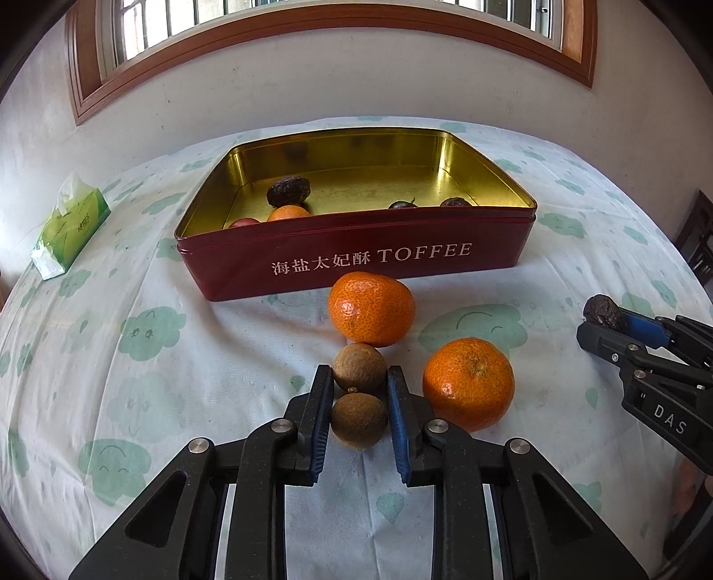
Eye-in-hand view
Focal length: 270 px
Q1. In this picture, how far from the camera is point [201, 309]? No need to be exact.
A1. 6 in

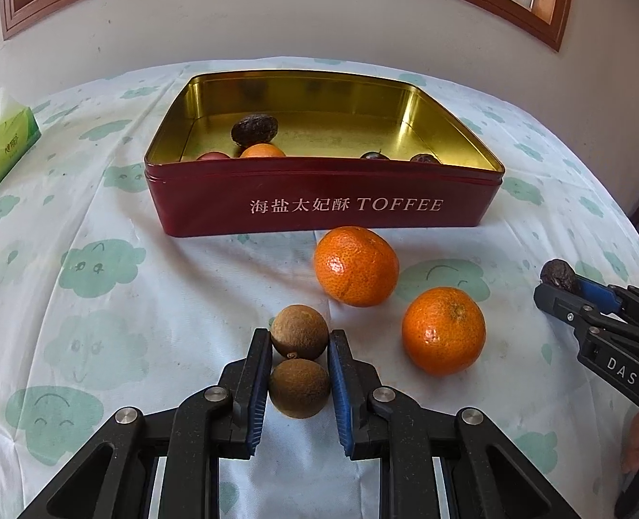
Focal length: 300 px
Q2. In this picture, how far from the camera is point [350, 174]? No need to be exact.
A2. 6 in

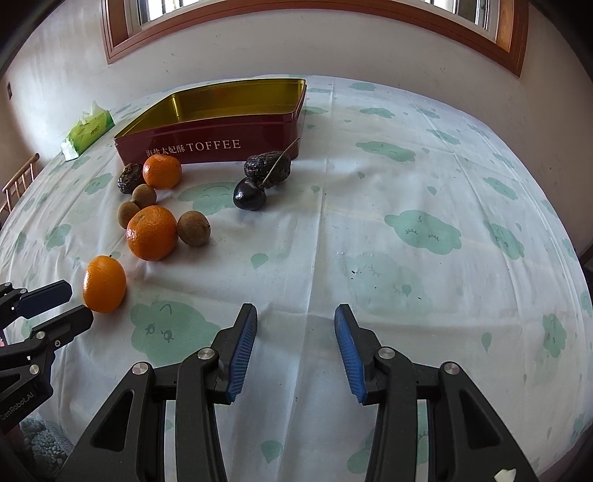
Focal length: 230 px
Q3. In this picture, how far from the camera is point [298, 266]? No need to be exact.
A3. 6 in

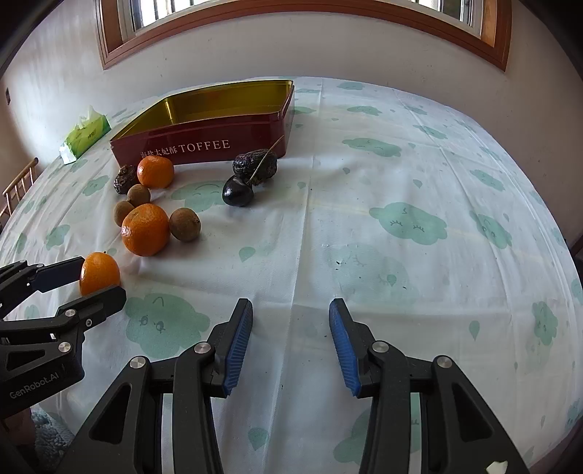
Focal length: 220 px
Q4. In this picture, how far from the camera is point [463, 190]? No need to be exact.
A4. 8 in

